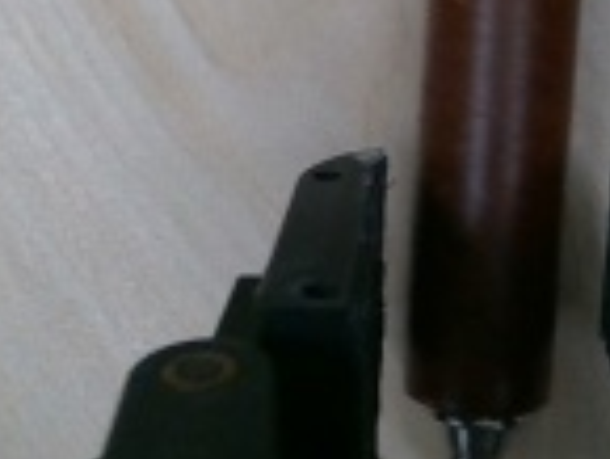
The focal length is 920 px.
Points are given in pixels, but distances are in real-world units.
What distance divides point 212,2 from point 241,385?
0.215ft

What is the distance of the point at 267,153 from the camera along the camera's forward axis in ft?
0.393

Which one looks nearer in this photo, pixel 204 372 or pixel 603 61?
pixel 204 372

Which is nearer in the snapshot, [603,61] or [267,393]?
[267,393]

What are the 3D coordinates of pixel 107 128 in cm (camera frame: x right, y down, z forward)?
(-2.5, -1.3, 12.2)

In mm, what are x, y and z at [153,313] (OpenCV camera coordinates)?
(-19, 11, 124)

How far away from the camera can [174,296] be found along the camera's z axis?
0.405 ft

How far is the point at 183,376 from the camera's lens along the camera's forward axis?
2.68 inches

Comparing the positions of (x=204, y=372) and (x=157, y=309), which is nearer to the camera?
(x=204, y=372)

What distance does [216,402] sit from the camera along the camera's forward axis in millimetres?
65

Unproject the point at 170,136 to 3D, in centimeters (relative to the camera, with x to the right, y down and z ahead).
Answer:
(-1.7, -1.2, 12.1)

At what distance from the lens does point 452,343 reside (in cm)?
8.9

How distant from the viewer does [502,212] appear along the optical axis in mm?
87

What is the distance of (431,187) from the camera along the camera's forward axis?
90 mm

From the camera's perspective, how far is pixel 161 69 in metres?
0.120

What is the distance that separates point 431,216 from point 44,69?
0.194 ft

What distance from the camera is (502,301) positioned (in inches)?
3.46

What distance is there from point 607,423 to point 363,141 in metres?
0.049

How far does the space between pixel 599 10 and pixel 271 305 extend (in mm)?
67

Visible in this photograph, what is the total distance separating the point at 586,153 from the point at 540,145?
0.032 metres
